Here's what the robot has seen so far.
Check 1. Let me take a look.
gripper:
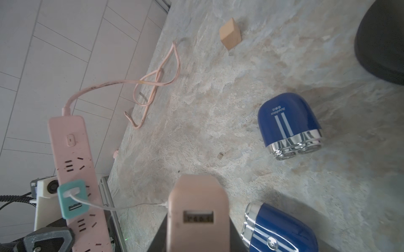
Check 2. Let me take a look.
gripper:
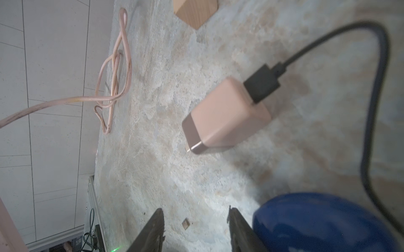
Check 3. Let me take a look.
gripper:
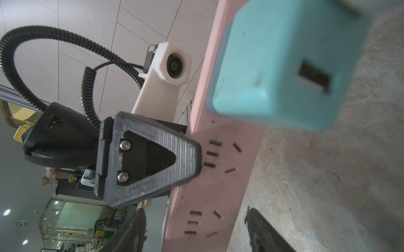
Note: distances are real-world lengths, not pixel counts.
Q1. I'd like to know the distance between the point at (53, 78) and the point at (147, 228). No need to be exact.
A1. 55 cm

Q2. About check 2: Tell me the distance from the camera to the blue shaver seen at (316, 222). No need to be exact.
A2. 6 cm

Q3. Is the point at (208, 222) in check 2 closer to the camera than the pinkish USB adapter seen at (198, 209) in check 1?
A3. no

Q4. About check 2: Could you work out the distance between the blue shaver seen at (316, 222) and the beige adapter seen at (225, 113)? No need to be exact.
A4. 6 cm

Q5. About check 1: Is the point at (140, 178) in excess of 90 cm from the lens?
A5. no

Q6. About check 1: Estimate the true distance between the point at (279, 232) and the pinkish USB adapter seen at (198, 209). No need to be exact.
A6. 13 cm

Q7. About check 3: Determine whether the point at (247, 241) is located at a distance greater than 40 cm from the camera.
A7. no

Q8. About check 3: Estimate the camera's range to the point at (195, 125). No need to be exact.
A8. 8 cm

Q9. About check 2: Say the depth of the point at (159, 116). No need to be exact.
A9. 20 cm

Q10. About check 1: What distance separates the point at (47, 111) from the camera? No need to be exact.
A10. 47 cm

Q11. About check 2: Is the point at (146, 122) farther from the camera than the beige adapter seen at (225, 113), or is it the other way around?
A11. the point at (146, 122)

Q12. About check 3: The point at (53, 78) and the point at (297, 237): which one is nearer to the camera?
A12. the point at (297, 237)

